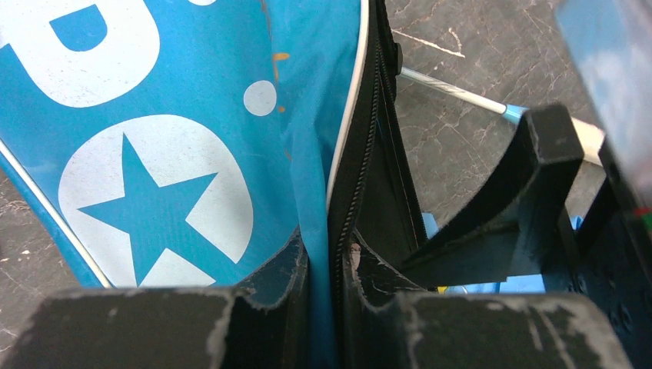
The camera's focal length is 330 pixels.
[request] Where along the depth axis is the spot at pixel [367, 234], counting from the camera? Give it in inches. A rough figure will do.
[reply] 8 inches.
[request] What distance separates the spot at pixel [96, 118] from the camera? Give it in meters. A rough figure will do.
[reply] 0.19 meters, roughly.
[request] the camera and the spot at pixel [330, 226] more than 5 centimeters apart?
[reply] Yes
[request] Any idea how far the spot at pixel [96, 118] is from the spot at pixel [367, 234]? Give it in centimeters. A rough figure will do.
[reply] roughly 17 centimeters
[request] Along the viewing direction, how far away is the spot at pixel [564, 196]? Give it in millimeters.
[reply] That's 99 millimeters.
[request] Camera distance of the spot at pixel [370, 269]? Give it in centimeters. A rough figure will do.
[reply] Its depth is about 9 centimeters.
